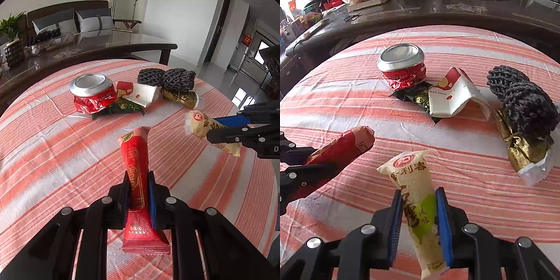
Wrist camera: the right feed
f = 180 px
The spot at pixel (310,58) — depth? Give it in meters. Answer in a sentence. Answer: The distance from the camera to the spot at pixel (310,58) is 0.56 m.
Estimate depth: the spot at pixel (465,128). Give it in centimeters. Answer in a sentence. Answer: Looking through the camera, the spot at pixel (465,128) is about 20 cm away.
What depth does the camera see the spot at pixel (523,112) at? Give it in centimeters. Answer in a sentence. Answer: The z-distance from the camera to the spot at pixel (523,112) is 12 cm.
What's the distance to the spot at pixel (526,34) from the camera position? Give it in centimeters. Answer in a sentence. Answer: The distance between the lens and the spot at pixel (526,34) is 32 cm.
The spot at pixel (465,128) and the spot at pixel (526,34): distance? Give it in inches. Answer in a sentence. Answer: The spot at pixel (526,34) lies at a distance from the spot at pixel (465,128) of about 14 in.
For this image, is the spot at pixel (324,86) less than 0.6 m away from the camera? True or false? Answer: True
